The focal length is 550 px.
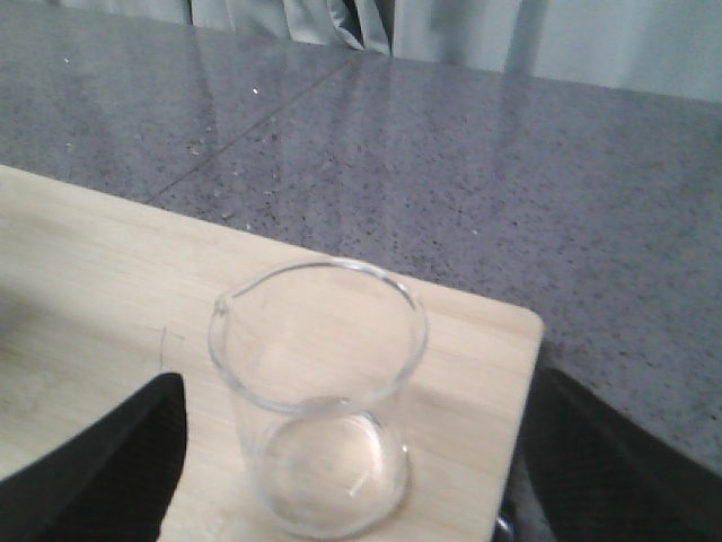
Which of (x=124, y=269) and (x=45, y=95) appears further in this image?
(x=45, y=95)

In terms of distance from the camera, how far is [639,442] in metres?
0.087

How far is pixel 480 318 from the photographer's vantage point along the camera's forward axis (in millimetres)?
214

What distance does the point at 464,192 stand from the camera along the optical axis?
32.7 cm

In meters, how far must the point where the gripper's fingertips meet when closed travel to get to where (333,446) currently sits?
0.057

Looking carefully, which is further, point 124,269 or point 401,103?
point 401,103

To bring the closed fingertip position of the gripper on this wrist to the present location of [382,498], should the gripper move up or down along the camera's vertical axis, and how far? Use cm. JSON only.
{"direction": "down", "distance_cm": 3.5}

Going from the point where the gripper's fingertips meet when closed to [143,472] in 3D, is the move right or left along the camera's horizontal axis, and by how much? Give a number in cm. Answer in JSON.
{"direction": "left", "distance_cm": 3.3}

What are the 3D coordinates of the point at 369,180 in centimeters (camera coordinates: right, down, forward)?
(0.2, -4.8, 33.7)

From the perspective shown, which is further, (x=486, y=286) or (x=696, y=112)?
(x=696, y=112)

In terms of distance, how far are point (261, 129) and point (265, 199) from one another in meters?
0.095

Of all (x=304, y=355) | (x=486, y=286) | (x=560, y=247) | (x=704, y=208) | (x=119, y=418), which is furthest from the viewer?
(x=704, y=208)

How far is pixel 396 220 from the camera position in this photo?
30.1cm

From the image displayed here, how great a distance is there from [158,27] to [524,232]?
47.0 cm

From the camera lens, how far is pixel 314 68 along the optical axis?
49.5cm

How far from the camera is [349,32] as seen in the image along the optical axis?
1.745 ft

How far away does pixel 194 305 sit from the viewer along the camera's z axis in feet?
0.714

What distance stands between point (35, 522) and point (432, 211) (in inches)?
10.33

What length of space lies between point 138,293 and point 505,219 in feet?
0.626

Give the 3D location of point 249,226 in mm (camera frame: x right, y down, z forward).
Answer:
(-62, -17, 294)

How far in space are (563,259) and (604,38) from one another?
11.09 inches

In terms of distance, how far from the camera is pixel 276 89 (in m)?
0.449

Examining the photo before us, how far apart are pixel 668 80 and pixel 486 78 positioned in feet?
0.475

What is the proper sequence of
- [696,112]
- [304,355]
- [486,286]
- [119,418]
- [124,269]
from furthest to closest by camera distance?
[696,112] > [486,286] > [124,269] > [304,355] > [119,418]

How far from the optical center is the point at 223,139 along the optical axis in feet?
1.227

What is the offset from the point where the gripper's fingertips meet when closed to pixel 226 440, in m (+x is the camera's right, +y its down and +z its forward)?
(-0.043, 0.023, 0.052)

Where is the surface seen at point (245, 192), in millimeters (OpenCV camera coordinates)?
(-70, -39, 321)
